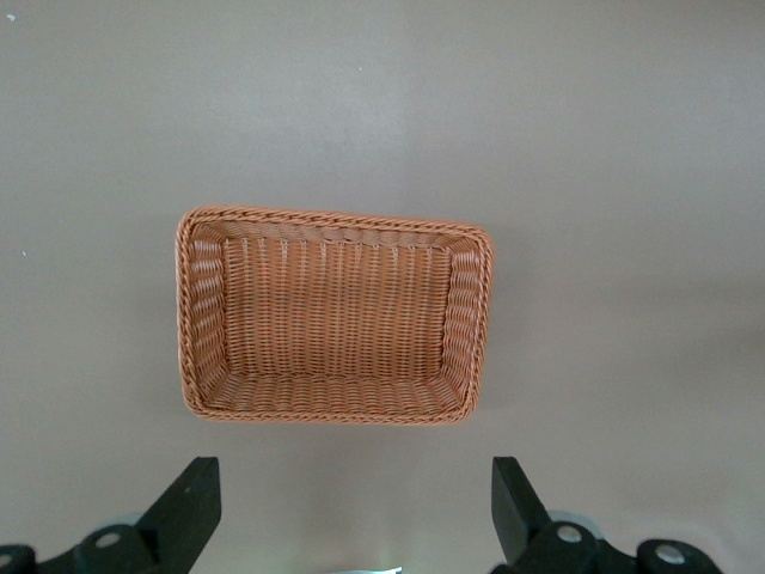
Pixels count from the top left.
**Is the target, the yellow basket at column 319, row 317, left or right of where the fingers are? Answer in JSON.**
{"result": "left"}

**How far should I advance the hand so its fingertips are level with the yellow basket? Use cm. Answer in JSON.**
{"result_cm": 40.8}

